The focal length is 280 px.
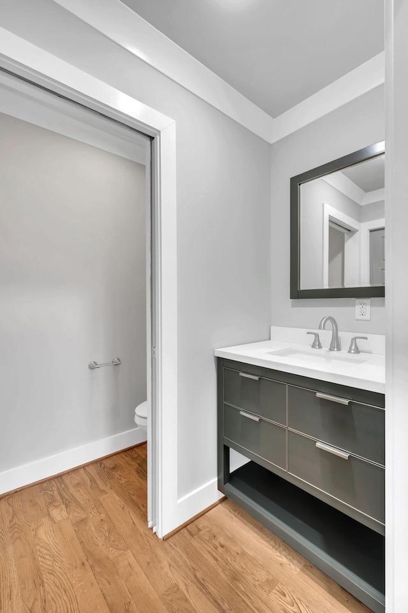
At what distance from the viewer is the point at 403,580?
34.9 inches

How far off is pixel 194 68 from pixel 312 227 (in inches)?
44.4

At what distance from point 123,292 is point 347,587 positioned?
84.1 inches

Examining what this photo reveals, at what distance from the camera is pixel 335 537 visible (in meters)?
1.32

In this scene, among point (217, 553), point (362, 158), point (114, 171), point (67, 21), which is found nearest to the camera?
point (67, 21)

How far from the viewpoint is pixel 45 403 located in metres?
1.96

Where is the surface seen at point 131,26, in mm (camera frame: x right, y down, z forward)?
(-330, -1276, 1301)

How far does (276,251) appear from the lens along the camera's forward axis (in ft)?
6.80

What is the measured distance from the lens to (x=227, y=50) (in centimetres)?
150

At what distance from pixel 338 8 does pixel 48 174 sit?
187cm

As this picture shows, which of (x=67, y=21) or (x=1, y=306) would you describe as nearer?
(x=67, y=21)

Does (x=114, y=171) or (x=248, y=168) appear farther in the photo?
(x=114, y=171)

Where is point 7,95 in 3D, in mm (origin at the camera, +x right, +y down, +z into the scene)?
(-1163, -1250, 1690)

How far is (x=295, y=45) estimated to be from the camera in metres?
1.49

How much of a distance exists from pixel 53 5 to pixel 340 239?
1.72 m

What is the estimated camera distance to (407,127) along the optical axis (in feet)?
2.78

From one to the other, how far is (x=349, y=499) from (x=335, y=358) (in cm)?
67

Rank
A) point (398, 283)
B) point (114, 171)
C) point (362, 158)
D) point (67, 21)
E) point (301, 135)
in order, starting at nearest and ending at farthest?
point (398, 283)
point (67, 21)
point (362, 158)
point (301, 135)
point (114, 171)

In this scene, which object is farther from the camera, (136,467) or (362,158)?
(136,467)

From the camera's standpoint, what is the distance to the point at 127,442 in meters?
2.33

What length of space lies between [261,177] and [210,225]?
0.67 metres

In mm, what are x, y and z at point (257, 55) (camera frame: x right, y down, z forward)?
(292, -1357, 1546)

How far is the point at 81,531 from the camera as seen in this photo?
4.85 ft
